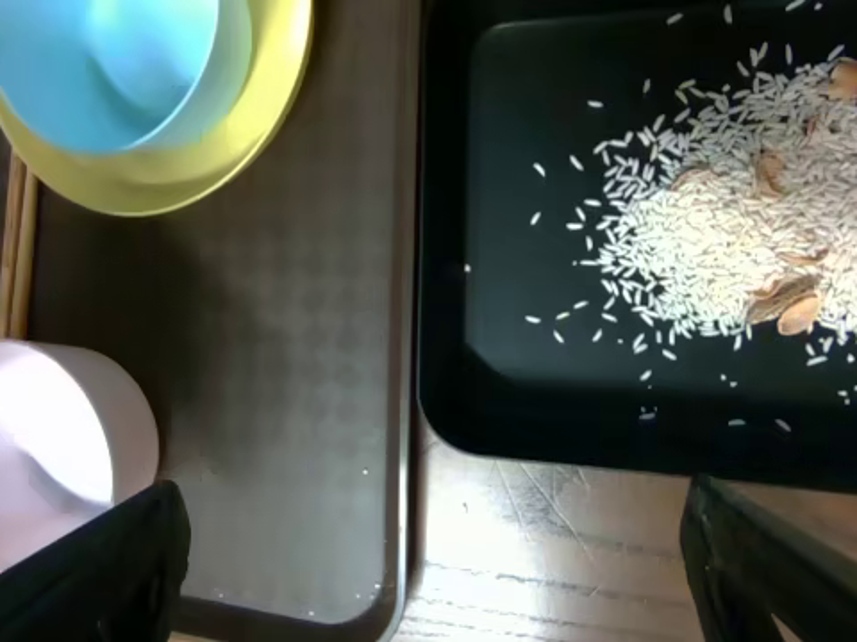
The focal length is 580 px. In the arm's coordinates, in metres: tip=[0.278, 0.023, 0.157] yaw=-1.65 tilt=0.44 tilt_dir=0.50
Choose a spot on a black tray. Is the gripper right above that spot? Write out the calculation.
Black tray: pixel (529, 398)
Spot straight below the gripper: (519, 375)
Gap right in the picture ≈ 0.004 m
Gap up in the picture ≈ -0.011 m
Picture right, in the arm's axes = (cos(yaw), sin(yaw)) = (cos(-1.65), sin(-1.65)) = (-0.079, -0.997)
Picture up, in the arm's axes = (-sin(yaw), cos(yaw)) = (0.997, -0.079)
Move = gap right · picture right + gap up · picture up = 0.004 · (-0.079, -0.997) + (-0.011) · (0.997, -0.079) = (-0.011, -0.003) m
Goal = tip + move = (0.278, 0.023) + (-0.011, -0.003) = (0.267, 0.020) m
Length of the move = √((-0.011)² + (-0.003)²) = 0.011 m
Lined up (within 0.02 m)? 0.011 < 0.02, so yes
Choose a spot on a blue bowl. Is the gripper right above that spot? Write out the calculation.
Blue bowl: pixel (100, 61)
Spot straight below the gripper: (519, 375)
Gap right in the picture ≈ -0.213 m
Gap up in the picture ≈ 0.153 m
Picture right, in the arm's axes = (cos(yaw), sin(yaw)) = (cos(-1.65), sin(-1.65)) = (-0.079, -0.997)
Picture up, in the arm's axes = (-sin(yaw), cos(yaw)) = (0.997, -0.079)
Move = gap right · picture right + gap up · picture up = -0.213 · (-0.079, -0.997) + 0.153 · (0.997, -0.079) = (0.169, 0.200) m
Goal = tip + move = (0.278, 0.023) + (0.169, 0.200) = (0.447, 0.223) m
Length of the move = √(0.169² + 0.200²) = 0.262 m
Lined up (within 0.02 m)? 0.262 ≥ 0.02, so no
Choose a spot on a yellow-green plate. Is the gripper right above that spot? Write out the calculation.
Yellow-green plate: pixel (145, 181)
Spot straight below the gripper: (519, 375)
Gap right in the picture ≈ -0.189 m
Gap up in the picture ≈ 0.091 m
Picture right, in the arm's axes = (cos(yaw), sin(yaw)) = (cos(-1.65), sin(-1.65)) = (-0.079, -0.997)
Picture up, in the arm's axes = (-sin(yaw), cos(yaw)) = (0.997, -0.079)
Move = gap right · picture right + gap up · picture up = -0.189 · (-0.079, -0.997) + 0.091 · (0.997, -0.079) = (0.106, 0.181) m
Goal = tip + move = (0.278, 0.023) + (0.106, 0.181) = (0.384, 0.204) m
Length of the move = √(0.106² + 0.181²) = 0.210 m
Lined up (within 0.02 m)? 0.210 ≥ 0.02, so no
